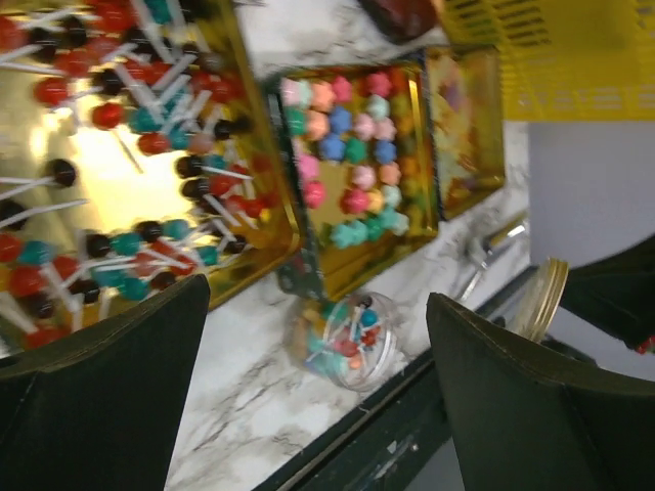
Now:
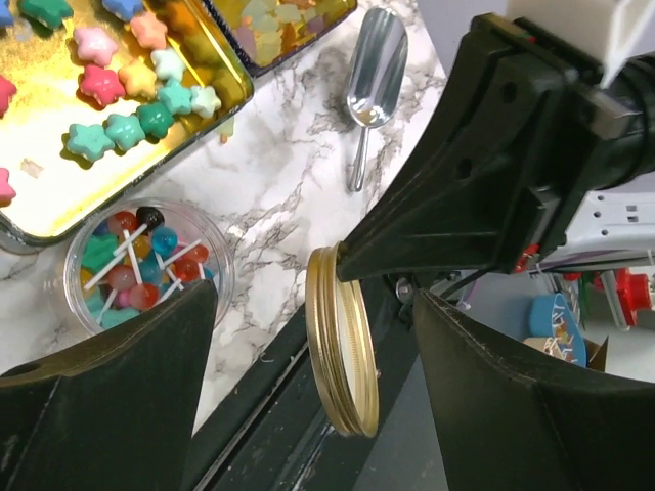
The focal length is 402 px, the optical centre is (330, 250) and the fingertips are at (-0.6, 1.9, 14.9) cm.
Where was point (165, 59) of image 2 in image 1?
[391, 193]
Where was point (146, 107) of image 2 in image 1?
[372, 220]
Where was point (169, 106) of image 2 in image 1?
[382, 223]
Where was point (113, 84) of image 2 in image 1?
[363, 202]
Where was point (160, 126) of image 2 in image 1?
[375, 234]
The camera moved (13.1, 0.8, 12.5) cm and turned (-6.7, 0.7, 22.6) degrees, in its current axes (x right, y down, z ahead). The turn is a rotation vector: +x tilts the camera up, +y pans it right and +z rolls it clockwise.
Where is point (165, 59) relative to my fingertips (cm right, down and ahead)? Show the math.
In image 1: (391, 193)
Lens distortion: small
With the camera's turn undone = (391, 193) rotated by (6.7, -0.7, -22.6) degrees = (351, 127)
Parallax in x = 351 - 165 = 186 px
Pixels from centre = 351 - 330 = 21 px
Depth = (focal length * move right - pixels from centre * move ahead) / parallax = (402 * 13.1 - 21 * 12.5) / 186 = (5266.2 - 262.5) / 186 = 5003.7 / 186 = 26.9 cm
Right of the camera: about -11.2 cm
Down from the camera: about -12.9 cm
From the fingertips = (right, down, depth) - fingertips = (-11.2, -12.9, 26.9) - (-0.6, 1.9, 14.9) = (-10.6, -14.8, 12.0) cm
Would closing now pinch that exact spot? no
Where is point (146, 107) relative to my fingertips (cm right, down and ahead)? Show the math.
In image 1: (372, 220)
Lens distortion: small
With the camera's turn undone = (372, 220) rotated by (6.7, -0.7, -22.6) degrees = (344, 160)
Parallax in x = 344 - 146 = 198 px
Pixels from centre = 344 - 330 = 14 px
Depth = (focal length * move right - pixels from centre * move ahead) / parallax = (402 * 13.1 - 14 * 12.5) / 198 = (5266.2 - 175) / 198 = 5091.2 / 198 = 25.7 cm
Right of the camera: about -11.9 cm
Down from the camera: about -9.3 cm
From the fingertips = (right, down, depth) - fingertips = (-11.9, -9.3, 25.7) - (-0.6, 1.9, 14.9) = (-11.3, -11.2, 10.8) cm
Would closing now pinch that exact spot? no
